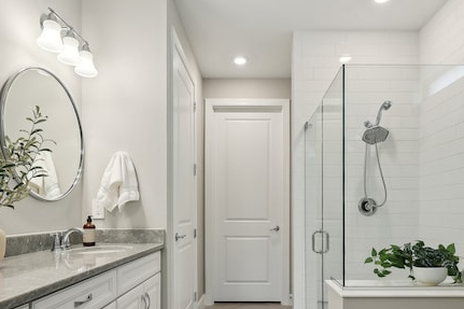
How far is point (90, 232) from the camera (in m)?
2.135
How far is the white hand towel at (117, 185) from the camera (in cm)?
222.3
